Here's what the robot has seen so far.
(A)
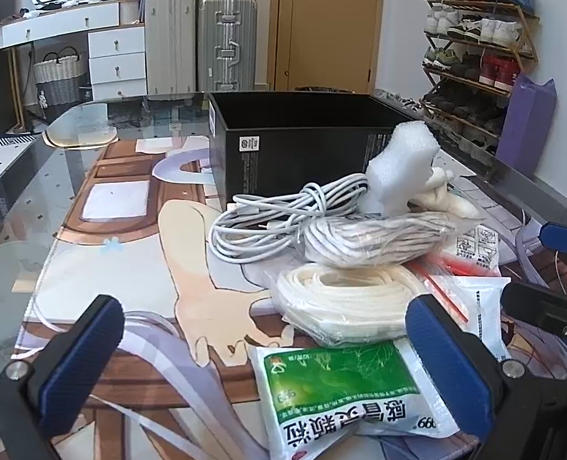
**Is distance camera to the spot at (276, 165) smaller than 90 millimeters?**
no

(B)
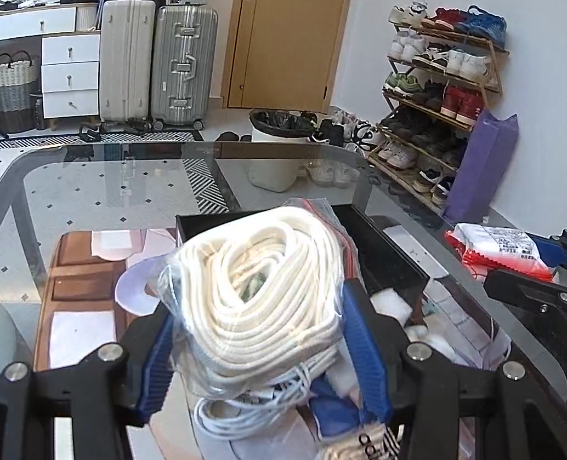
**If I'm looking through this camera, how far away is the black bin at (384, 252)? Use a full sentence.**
The z-distance from the camera to the black bin at (384, 252) is 287 millimeters.

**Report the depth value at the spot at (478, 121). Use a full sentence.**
The depth at the spot at (478, 121) is 1218 millimeters.

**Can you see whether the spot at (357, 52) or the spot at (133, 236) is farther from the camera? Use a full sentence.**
Comparing how far the spot at (357, 52) and the spot at (133, 236) are from the camera, the farther is the spot at (357, 52).

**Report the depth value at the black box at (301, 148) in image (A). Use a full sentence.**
The estimated depth of the black box at (301, 148) in image (A) from the camera is 215 millimeters.

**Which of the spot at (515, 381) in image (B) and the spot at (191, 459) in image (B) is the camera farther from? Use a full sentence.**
In terms of distance to the camera, between the spot at (515, 381) in image (B) and the spot at (191, 459) in image (B) the larger belongs to the spot at (191, 459) in image (B).

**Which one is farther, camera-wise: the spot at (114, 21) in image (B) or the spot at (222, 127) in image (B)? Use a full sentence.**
Looking at the spot at (114, 21) in image (B) and the spot at (222, 127) in image (B), the one further back is the spot at (222, 127) in image (B).

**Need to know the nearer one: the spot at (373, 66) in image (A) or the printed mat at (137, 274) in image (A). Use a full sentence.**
When the spot at (373, 66) in image (A) and the printed mat at (137, 274) in image (A) are compared by distance to the camera, the closer is the printed mat at (137, 274) in image (A).

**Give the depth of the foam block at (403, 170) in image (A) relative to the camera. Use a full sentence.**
The foam block at (403, 170) in image (A) lies at roughly 183 millimeters from the camera.

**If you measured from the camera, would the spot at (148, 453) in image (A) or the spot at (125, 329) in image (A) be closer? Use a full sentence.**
Between the spot at (148, 453) in image (A) and the spot at (125, 329) in image (A), the one closer to the camera is the spot at (148, 453) in image (A).

